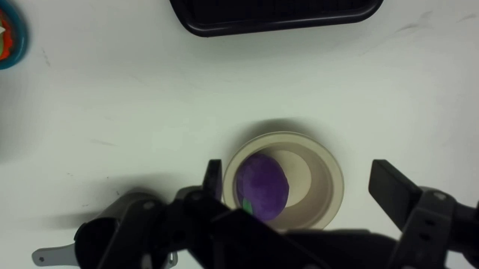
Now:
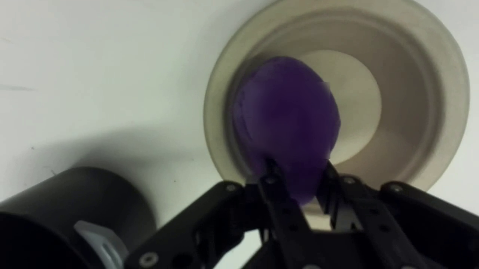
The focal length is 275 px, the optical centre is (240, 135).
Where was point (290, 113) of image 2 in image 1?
[262, 188]
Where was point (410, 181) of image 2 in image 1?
[317, 221]
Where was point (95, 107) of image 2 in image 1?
[153, 160]
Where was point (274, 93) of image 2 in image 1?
[256, 177]
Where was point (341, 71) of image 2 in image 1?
[291, 160]
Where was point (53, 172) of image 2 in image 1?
[117, 192]
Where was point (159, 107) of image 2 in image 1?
[191, 165]
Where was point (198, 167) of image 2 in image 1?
hidden
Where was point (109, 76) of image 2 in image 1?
[166, 144]
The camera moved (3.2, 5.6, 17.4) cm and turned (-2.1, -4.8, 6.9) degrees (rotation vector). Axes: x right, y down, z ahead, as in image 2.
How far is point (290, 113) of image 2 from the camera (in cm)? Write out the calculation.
In image 1: (262, 188)
Lens distortion: small
Without the rotation = (262, 188) rotated by (2.1, 4.8, -6.9) degrees = (291, 174)
Disparity in y = 174 - 113 = 61 px
Pixels from centre = 174 - 135 = 39 px
Depth = (focal length × move down - pixels from centre × move ahead) / disparity = (275 × 5.6 - 39 × 17.4) / 61 = (1540 - 678.6) / 61 = 861.4 / 61 = 14.1 cm
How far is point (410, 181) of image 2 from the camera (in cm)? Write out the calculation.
In image 1: (317, 221)
Lens distortion: small
Without the rotation = (317, 221) rotated by (2.1, 4.8, -6.9) degrees = (351, 201)
Disparity in x = 351 - 410 = -59 px
Pixels from centre = 351 - 240 = 111 px
Depth = (focal length × move right - pixels from centre × move ahead) / disparity = (275 × 3.2 - 111 × 17.4) / (-59) = (880 - 1931.4) / (-59) = -1051.4 / (-59) = 17.8 cm
